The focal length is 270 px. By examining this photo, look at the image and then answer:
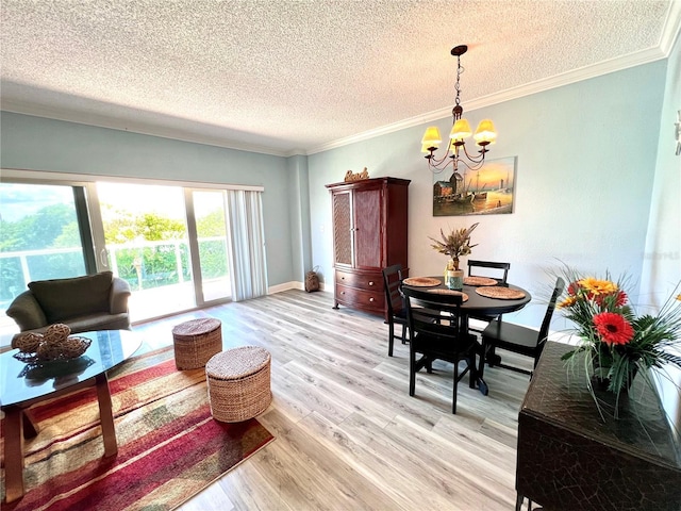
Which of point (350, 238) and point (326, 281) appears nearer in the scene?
point (350, 238)

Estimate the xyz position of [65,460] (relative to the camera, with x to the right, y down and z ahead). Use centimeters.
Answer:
(-164, 122, 161)

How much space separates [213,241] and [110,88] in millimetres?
2383

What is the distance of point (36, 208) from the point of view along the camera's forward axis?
306cm

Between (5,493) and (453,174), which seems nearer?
(5,493)

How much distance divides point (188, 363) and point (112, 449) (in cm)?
94

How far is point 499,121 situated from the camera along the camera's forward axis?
118 inches

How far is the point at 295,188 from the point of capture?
527 centimetres

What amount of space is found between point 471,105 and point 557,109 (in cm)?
82

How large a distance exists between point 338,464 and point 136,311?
3.85 metres

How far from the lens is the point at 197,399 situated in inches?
85.0

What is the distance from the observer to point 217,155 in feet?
14.3

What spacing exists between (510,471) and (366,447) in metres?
0.80

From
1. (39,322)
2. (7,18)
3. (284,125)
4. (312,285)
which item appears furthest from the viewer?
(312,285)

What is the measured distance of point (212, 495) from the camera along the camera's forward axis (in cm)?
140

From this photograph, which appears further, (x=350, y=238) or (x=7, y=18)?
(x=350, y=238)

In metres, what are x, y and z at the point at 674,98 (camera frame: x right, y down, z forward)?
(2.34, -1.10, 1.89)

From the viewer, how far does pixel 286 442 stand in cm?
172

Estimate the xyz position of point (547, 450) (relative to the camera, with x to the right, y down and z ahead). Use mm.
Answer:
(769, 725, 1003)

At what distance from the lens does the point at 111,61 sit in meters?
2.15

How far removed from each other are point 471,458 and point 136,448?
2052mm

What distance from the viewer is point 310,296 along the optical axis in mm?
5008

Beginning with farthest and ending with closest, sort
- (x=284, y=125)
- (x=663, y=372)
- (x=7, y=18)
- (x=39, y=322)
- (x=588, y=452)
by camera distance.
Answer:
(x=284, y=125) > (x=39, y=322) > (x=7, y=18) > (x=663, y=372) > (x=588, y=452)
